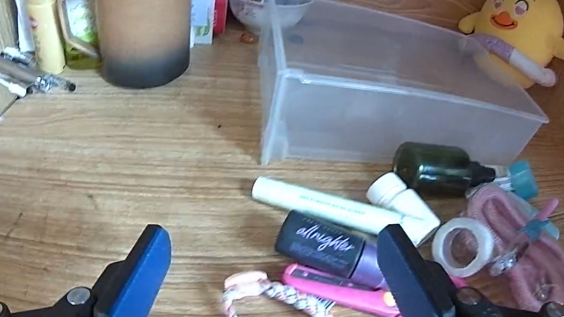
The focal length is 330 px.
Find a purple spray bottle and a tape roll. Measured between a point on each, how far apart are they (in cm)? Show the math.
Purple spray bottle: pixel (322, 242), depth ≈ 15.9 cm
Tape roll: pixel (463, 244), depth ≈ 20.3 cm
Offset in the image plane ≈ 11.6 cm
Depth offset = 20.3 - 15.9 = 4.4 cm
Total distance = √(offset in the image plane² + depth offset²) = √(11.6² + 4.4²) = 12.4 cm
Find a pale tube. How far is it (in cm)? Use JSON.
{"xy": [311, 204], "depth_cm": 19.1}
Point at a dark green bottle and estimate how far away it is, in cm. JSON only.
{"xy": [437, 162], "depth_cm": 21.2}
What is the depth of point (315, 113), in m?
0.209
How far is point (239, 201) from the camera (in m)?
0.209
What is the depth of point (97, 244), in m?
0.167
